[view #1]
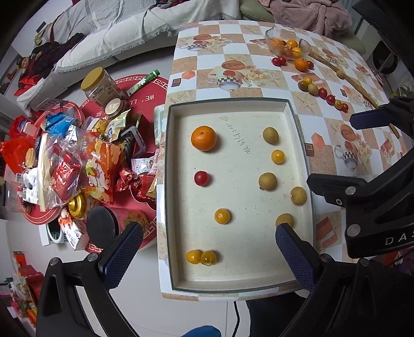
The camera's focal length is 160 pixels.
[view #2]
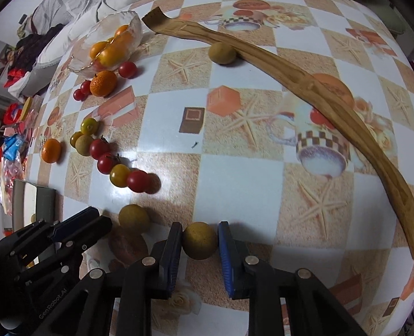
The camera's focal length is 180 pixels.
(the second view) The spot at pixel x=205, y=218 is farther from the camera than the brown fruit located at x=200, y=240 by 3.0 cm.
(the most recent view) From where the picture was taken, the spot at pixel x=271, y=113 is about 13.5 cm away.
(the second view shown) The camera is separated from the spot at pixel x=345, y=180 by 11.0 cm.
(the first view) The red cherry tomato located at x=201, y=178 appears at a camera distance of 22.8 cm.
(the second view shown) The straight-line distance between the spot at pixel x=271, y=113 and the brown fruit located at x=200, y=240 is 11.2 cm.
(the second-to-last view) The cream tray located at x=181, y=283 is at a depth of 20.7 cm.
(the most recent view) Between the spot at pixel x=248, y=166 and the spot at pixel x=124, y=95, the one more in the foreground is the spot at pixel x=248, y=166.
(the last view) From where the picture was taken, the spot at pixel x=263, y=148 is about 13.2 cm away.
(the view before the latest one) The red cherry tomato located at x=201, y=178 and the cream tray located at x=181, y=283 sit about 16.7 cm from each other.
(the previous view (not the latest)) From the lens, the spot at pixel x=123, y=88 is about 56.5 cm away.
